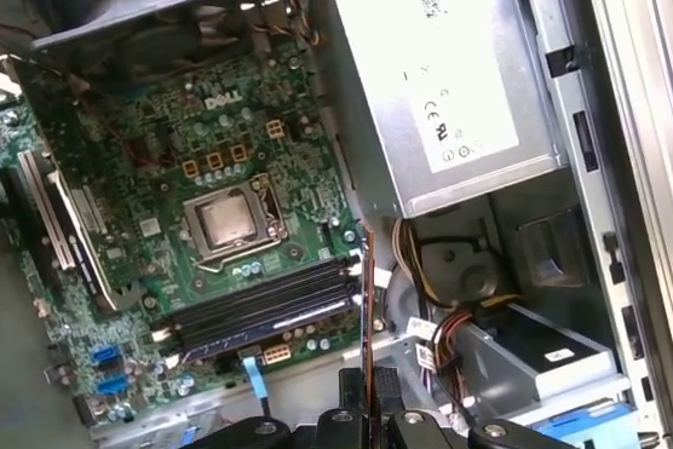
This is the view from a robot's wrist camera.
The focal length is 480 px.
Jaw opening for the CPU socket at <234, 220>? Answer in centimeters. 6.6
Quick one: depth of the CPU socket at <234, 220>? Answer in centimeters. 35.1
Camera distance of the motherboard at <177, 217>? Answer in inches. 13.9
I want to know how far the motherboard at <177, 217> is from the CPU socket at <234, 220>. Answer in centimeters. 4.3
